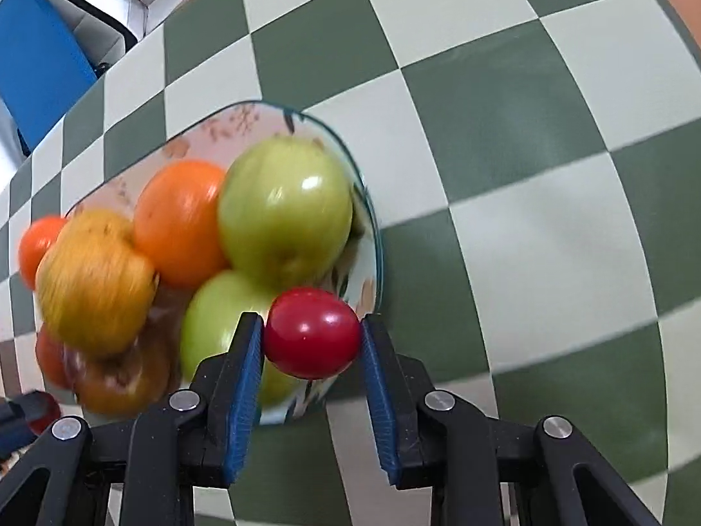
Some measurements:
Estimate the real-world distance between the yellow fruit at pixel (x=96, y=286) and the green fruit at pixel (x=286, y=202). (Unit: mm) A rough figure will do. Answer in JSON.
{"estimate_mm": 85}

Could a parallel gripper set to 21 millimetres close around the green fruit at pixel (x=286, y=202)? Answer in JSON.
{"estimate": false}

